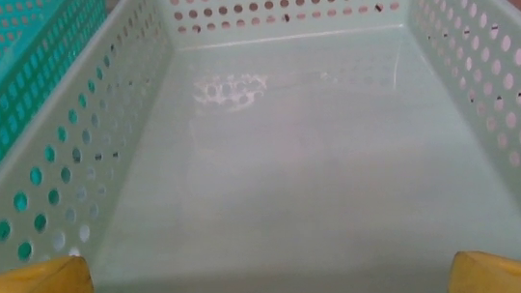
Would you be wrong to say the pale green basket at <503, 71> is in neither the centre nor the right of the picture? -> yes
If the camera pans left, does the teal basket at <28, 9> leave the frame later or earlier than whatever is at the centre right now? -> later
